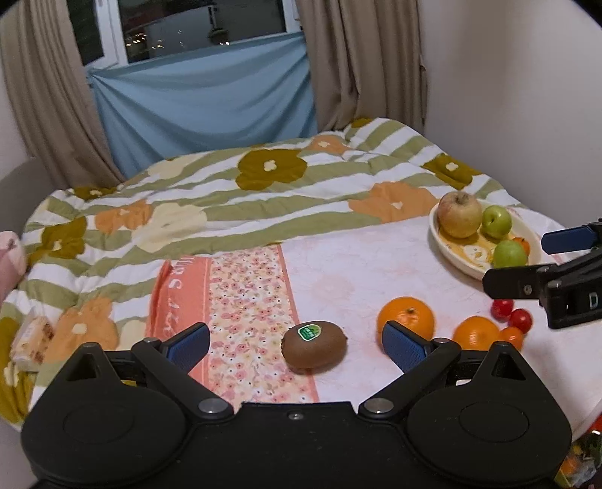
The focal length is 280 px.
1. Based on this photo, what's the distance between the kiwi located at (314,346) and the spot at pixel (354,67), in mm? Reply in plain English.
Roughly 1247 millimeters in a straight line.
2. How far into the scene is the cloth located at (339,278), counting from the camera, in mm? Reply in plain English.
Its depth is about 361 millimeters.
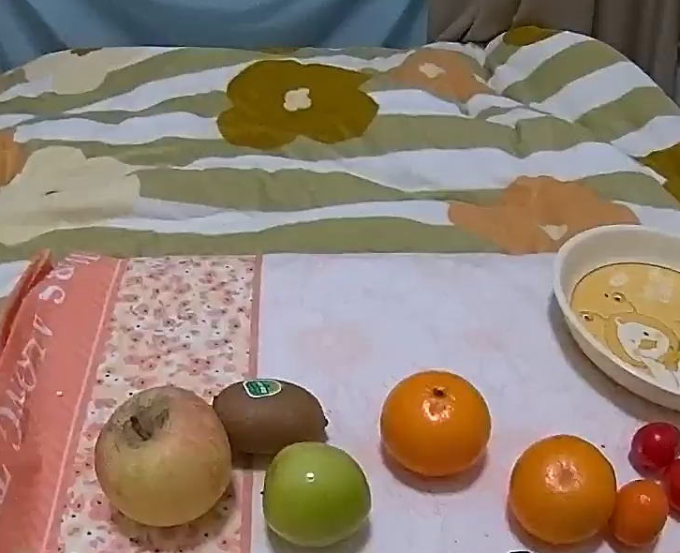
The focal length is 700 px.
3. Based on this photo, what's the distance between the yellowish apple located at (164,457) and the kiwi located at (270,415), in mm? Reply in plain English.
Roughly 72 millimeters in a straight line.
4. How far into the scene is the kiwi located at (270,415), counting from the camera, in mm? Reply in plain English.
Its depth is about 375 millimeters.
